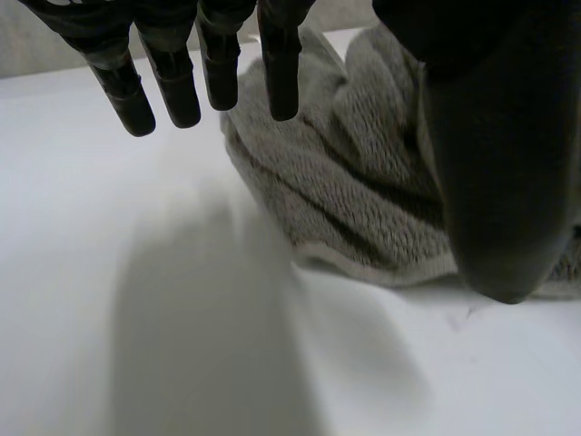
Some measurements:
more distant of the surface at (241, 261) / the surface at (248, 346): the surface at (241, 261)
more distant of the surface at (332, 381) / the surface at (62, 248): the surface at (62, 248)
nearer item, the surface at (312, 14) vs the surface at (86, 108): the surface at (86, 108)
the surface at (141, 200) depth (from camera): 291 mm
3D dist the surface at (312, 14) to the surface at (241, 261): 591 mm
